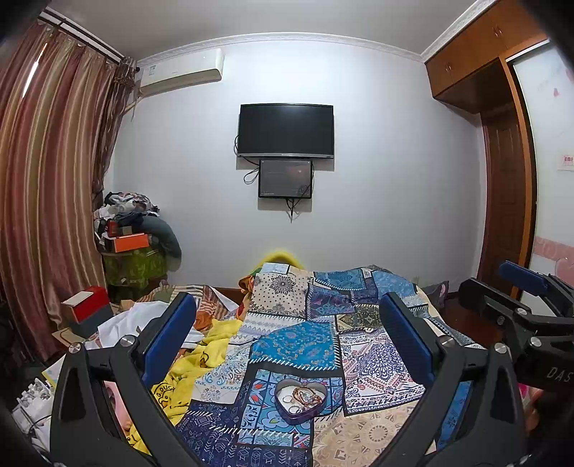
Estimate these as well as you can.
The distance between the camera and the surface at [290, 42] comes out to 1.48m.
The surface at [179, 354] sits 0.62m from the camera.
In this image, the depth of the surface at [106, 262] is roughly 1.28m.
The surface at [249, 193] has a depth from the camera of 1.69m.
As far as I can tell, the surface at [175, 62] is 1.37m from the camera.
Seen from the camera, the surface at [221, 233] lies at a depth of 1.74m.
